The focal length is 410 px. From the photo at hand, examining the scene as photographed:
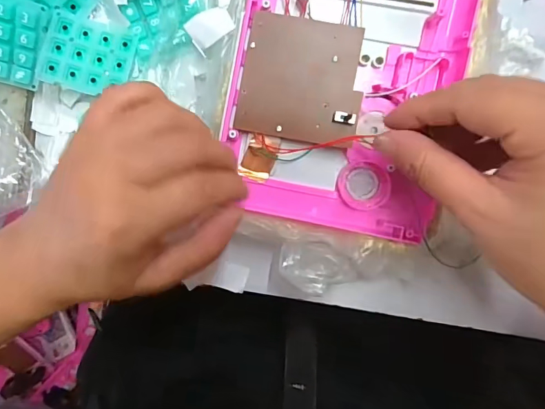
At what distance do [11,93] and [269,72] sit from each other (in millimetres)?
187

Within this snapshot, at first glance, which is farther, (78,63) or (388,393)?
(388,393)

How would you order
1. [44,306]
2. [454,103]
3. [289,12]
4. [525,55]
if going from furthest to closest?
[525,55] → [289,12] → [44,306] → [454,103]

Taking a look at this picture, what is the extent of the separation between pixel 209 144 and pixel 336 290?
15.7cm

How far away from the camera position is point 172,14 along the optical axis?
26.8cm

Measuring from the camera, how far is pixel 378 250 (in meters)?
0.271

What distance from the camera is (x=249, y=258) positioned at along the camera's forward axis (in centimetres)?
30.7

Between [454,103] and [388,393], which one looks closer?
[454,103]

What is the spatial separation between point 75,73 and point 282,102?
14.3cm

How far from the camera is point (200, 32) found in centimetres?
25.3

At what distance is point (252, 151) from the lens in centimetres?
26.5

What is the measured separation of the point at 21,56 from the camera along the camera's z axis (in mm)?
254

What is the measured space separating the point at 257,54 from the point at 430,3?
0.354ft

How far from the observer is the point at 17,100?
27.8 centimetres

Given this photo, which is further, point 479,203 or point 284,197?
point 284,197

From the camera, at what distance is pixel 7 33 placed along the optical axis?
246mm

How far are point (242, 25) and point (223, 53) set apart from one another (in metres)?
0.020

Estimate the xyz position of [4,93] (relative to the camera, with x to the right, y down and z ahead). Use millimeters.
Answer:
(-194, -81, 275)

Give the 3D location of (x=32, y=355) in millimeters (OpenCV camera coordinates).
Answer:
(-509, 316, 853)

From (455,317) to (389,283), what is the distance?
0.164ft

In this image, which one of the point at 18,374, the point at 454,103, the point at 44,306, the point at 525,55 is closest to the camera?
the point at 454,103

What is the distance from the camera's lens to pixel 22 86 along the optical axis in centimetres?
26.5

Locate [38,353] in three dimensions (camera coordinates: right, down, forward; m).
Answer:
(-0.500, 0.314, 0.860)
